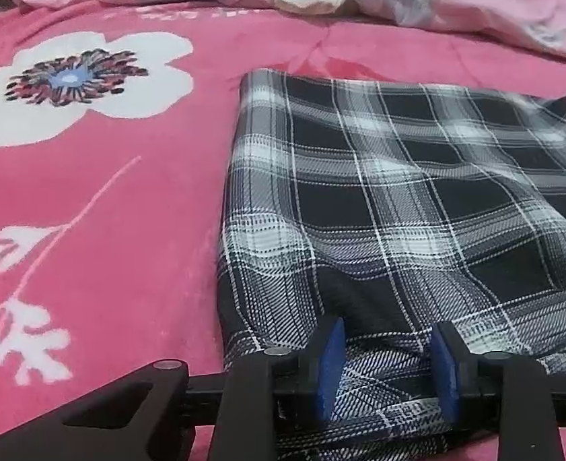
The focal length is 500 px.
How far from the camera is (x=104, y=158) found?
0.275 metres

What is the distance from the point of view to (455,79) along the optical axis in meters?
0.407

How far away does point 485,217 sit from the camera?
0.206 m

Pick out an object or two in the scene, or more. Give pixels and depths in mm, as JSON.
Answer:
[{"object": "pink floral blanket", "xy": [48, 205], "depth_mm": 234}]

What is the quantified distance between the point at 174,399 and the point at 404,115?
0.256 meters

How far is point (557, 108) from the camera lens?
0.318 metres

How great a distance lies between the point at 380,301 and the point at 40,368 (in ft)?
0.398

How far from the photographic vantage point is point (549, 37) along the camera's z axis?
0.463 m

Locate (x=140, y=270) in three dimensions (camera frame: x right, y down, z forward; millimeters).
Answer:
(-58, 16, 197)

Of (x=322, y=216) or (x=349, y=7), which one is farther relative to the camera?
(x=349, y=7)

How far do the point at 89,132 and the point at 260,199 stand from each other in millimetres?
165

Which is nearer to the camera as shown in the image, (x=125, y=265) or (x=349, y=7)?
(x=125, y=265)

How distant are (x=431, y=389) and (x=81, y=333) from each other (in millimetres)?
120

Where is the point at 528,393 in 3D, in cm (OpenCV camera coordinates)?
(4.2, 3.0, 7.9)

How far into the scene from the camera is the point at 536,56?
46.7 cm

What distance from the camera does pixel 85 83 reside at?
0.385 meters

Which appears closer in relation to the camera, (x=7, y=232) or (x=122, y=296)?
(x=122, y=296)

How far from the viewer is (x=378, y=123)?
11.43 inches
